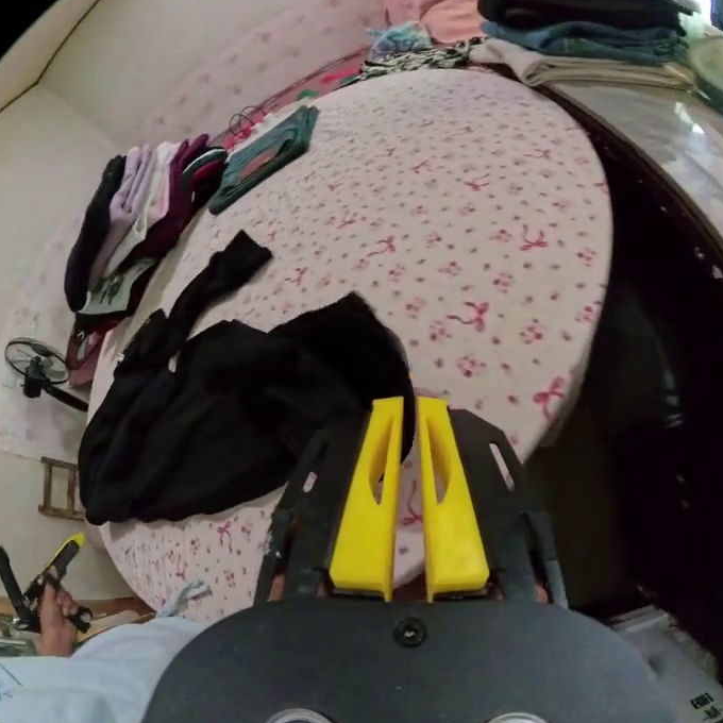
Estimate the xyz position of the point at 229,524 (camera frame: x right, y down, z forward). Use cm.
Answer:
(-13.5, 15.2, 24.9)

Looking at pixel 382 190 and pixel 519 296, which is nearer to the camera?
pixel 519 296

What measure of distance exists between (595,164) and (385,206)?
0.237 metres

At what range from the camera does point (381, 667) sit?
0.032m

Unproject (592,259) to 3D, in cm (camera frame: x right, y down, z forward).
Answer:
(17.6, -8.7, 18.2)

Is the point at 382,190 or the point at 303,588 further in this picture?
the point at 382,190

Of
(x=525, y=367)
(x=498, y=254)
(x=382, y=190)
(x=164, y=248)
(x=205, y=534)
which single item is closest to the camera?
(x=525, y=367)

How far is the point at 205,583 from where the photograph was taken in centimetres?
23.8

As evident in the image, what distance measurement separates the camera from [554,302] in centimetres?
18.5

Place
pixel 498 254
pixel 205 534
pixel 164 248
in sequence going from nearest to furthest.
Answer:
pixel 498 254 → pixel 205 534 → pixel 164 248

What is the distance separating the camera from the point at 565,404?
16.2 cm

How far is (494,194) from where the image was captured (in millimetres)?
252

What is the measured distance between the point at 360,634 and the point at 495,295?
224 mm

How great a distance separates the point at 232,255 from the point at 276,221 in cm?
9.0

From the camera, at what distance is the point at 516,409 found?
0.562ft

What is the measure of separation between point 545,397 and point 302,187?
45.9 cm

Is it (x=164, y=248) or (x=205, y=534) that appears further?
(x=164, y=248)

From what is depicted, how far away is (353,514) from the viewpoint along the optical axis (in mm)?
69

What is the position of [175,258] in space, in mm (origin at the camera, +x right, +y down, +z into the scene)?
(-444, -251, 628)

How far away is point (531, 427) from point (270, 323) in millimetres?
275

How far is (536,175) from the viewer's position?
0.239 metres

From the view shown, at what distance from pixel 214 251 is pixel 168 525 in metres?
0.450

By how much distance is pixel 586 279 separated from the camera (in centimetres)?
17.9
